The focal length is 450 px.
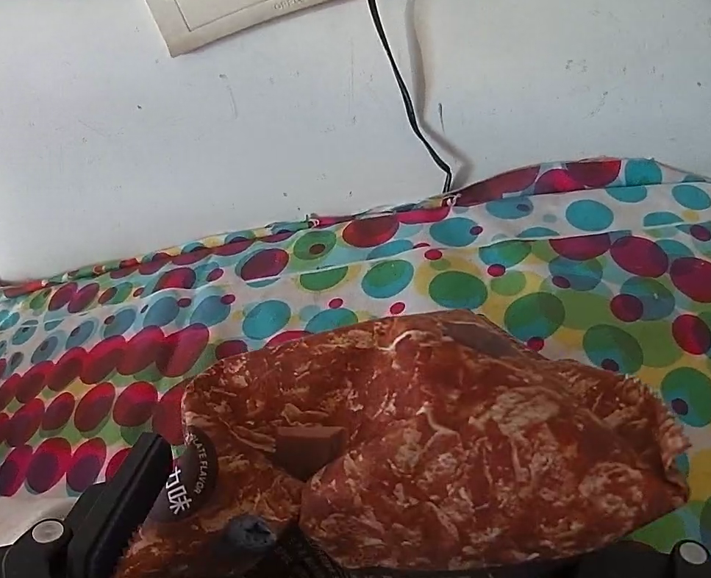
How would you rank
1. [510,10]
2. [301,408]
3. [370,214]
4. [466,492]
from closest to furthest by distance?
[466,492], [301,408], [510,10], [370,214]

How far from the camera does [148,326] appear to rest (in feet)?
0.757

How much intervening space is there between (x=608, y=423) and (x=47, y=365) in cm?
29.2

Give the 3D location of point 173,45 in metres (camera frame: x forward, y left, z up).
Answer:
(0.189, 0.086, 0.123)

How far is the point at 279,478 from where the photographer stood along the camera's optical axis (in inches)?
2.95

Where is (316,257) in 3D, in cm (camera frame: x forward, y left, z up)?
(23.3, 2.0, 1.7)

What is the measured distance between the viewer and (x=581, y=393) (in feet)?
0.245

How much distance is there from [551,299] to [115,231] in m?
0.272

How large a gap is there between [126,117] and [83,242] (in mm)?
118

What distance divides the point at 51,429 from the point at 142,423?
0.222 feet

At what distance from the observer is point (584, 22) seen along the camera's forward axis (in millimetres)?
166

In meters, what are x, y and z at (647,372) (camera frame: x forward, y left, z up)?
(0.133, -0.103, -0.027)

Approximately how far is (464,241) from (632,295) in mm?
83

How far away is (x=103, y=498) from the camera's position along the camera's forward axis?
0.072 metres

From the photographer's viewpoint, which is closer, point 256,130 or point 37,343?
point 256,130

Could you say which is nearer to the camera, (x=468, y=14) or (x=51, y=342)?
(x=468, y=14)

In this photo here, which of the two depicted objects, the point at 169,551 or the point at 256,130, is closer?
the point at 169,551

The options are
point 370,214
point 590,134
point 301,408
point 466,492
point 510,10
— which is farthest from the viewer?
point 370,214

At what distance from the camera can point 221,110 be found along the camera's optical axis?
219mm

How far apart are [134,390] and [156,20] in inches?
7.25

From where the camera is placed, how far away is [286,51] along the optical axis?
19.5 cm

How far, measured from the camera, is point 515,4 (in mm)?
167

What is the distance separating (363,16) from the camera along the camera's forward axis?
0.180 metres
